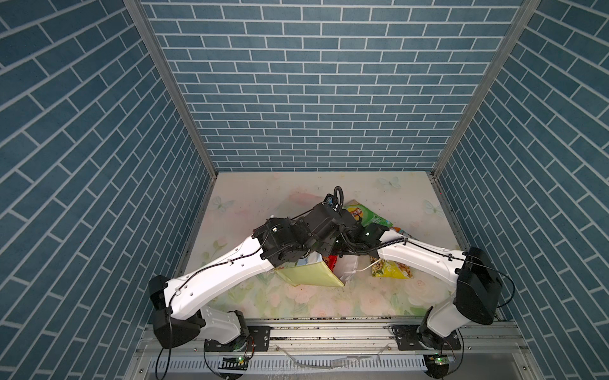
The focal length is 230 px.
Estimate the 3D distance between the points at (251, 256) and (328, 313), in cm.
51.9
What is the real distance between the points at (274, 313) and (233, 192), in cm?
60.7
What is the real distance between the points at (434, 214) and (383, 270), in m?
0.418
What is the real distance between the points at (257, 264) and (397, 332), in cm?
60.2
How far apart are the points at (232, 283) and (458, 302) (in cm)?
44.3
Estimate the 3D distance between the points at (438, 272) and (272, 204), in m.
0.787
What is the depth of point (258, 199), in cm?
112.4
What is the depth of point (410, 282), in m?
0.876
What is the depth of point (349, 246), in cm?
61.0
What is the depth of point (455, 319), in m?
0.552
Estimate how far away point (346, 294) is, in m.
0.845
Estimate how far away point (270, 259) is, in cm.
42.7
